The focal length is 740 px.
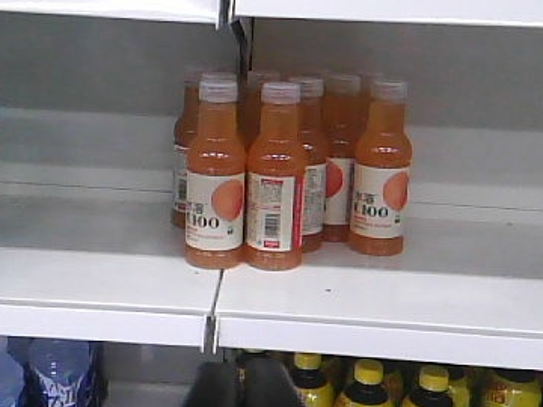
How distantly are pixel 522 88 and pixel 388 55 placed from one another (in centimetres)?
17.6

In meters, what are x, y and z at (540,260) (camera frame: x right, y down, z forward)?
(0.311, 0.066, 0.879)

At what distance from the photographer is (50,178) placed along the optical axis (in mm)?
1022

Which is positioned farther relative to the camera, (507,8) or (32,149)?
(32,149)

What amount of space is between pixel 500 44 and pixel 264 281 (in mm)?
447

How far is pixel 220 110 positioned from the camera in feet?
2.504

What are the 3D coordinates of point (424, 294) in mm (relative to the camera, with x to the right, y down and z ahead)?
(155, 93, 766)

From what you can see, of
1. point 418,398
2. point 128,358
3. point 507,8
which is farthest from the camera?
point 128,358

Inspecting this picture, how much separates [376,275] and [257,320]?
173 millimetres

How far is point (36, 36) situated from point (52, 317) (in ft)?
1.447

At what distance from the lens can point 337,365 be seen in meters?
0.838

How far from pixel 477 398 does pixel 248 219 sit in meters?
0.354

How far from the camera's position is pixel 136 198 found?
102.2cm

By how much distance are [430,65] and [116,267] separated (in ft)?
1.573

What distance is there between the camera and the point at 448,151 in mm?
1004

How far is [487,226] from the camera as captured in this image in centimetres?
98.9

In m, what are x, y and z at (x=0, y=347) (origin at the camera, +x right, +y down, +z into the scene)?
(-0.297, 0.158, 0.805)

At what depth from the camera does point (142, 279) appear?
762mm

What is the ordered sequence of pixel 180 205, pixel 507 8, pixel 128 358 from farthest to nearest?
pixel 128 358 → pixel 180 205 → pixel 507 8

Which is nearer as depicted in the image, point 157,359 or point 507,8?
point 507,8

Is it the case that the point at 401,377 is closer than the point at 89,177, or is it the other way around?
the point at 401,377

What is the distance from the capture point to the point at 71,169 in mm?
1019

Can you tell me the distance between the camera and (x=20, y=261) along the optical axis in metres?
0.791
